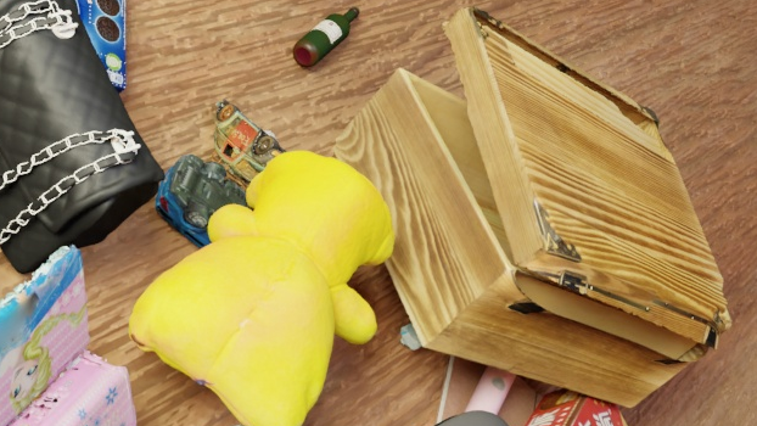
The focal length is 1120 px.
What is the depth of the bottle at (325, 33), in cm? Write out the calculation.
Opposite edges: (296, 63), (358, 8)
Real size ≈ 7.2 cm
Size in the image = √((358 − 296)² + (63 − 8)²) = 83 px
Depth = focal length × real size ÷ size in the image = 1120 × 7.2 ÷ 83 = 97.2 cm
